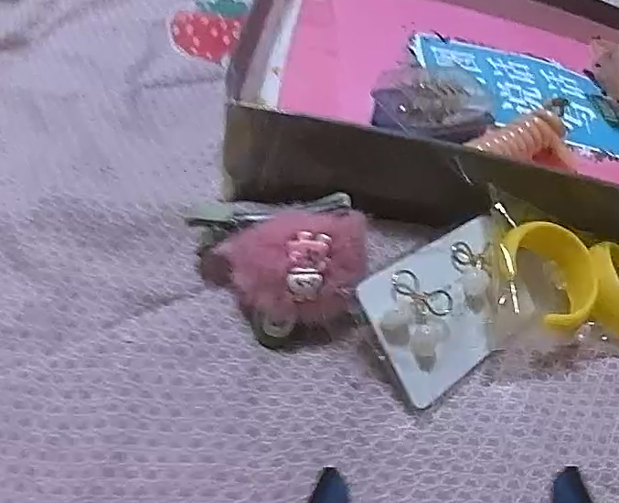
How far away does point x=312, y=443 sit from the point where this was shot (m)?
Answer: 0.141 m
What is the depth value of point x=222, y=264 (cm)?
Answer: 17.3 cm
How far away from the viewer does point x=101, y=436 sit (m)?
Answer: 0.136 m
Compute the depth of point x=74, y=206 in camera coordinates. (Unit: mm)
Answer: 181 mm
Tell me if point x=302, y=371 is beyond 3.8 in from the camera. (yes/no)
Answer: yes
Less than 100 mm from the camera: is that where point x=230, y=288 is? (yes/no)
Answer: no
